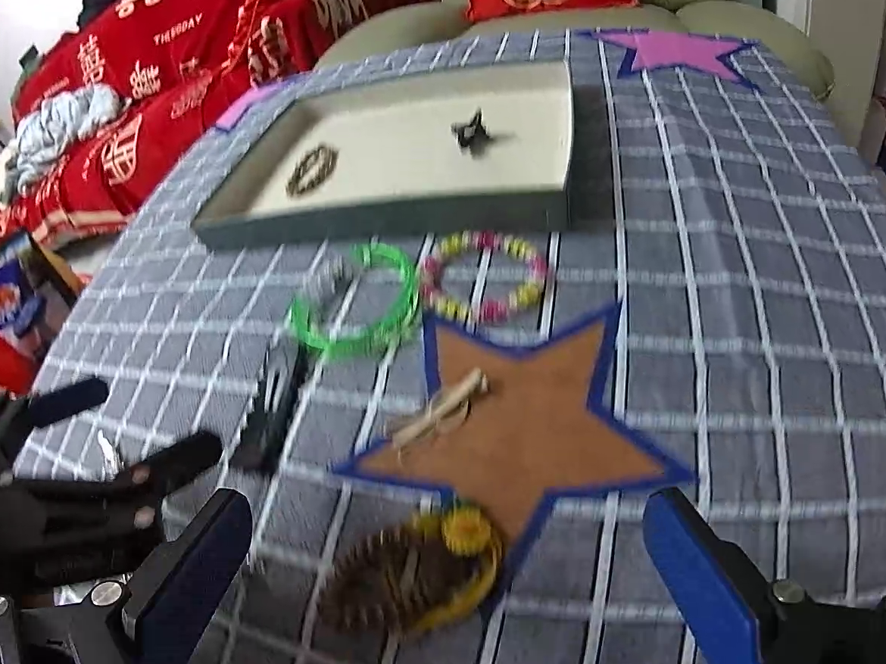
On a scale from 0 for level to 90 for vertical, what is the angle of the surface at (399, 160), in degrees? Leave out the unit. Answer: 1
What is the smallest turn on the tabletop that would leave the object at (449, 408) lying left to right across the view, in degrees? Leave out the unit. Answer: 33
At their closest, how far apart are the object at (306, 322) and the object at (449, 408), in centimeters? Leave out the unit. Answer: 4.6
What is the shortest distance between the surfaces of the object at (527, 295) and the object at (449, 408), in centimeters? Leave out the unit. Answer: 3.8
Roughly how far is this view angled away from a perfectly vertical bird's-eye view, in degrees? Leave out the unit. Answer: 39
